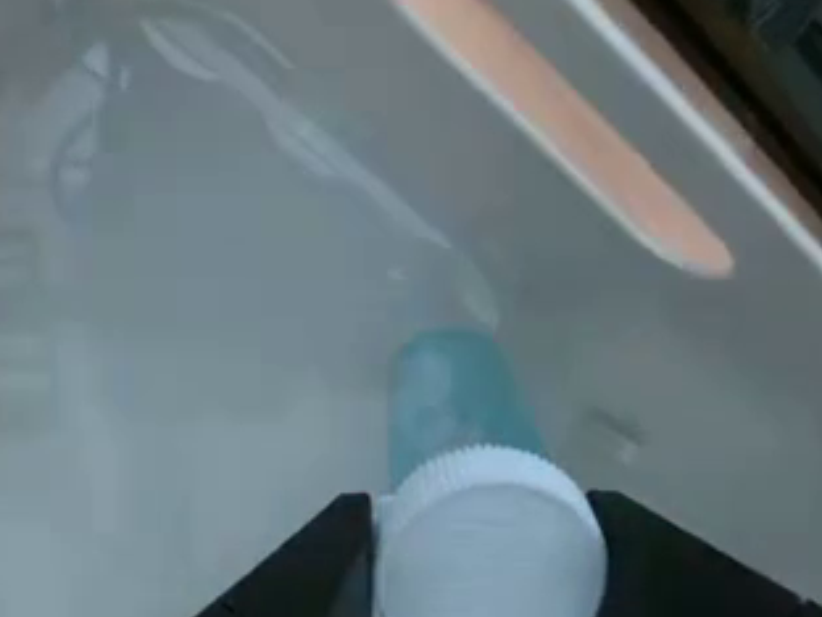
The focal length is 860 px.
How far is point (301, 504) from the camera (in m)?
0.168
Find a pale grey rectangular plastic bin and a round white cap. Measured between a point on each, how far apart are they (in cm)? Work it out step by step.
Pale grey rectangular plastic bin: pixel (180, 151), depth ≈ 14.8 cm
Round white cap: pixel (488, 536), depth ≈ 9.1 cm
Difference across the image ≈ 7.3 cm
Depth difference = 14.8 − 9.1 = 5.7 cm
Distance = √(difference across the image² + depth difference²) = √(7.3² + 5.7²) = 9.3 cm
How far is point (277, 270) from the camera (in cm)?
15.7
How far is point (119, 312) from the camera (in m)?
0.152
